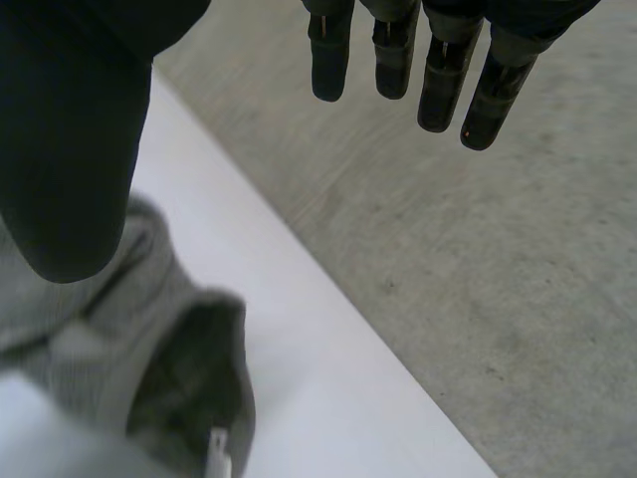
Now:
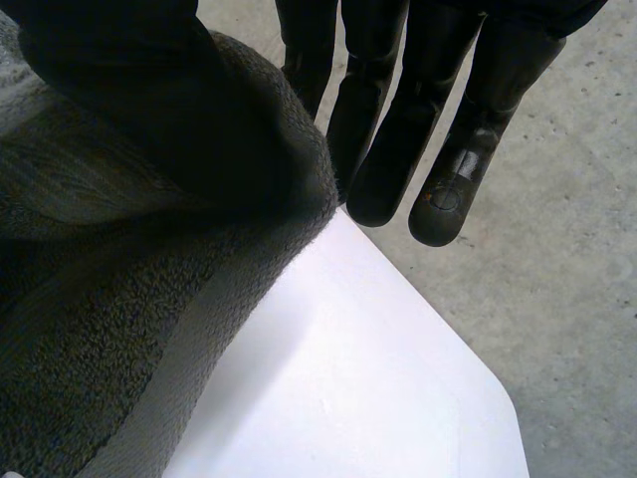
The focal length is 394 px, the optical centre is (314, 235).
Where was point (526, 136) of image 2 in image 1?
[547, 281]
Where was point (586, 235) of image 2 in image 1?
[616, 379]
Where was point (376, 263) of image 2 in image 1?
[407, 390]
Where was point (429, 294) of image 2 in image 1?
[460, 422]
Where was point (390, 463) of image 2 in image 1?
out of view
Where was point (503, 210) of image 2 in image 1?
[529, 347]
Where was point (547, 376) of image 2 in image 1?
out of view
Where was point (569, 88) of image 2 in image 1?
[586, 241]
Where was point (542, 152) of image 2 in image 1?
[565, 296]
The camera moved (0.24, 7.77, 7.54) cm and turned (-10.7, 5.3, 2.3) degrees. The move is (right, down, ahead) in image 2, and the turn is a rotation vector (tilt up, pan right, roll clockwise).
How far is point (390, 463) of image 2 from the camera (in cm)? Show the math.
Match in image 1: out of view, so can't triangulate
Depth by eye ≈ 29.9 cm
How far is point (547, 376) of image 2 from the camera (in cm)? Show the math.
Match in image 1: out of view, so can't triangulate
Depth by eye ≈ 59.0 cm
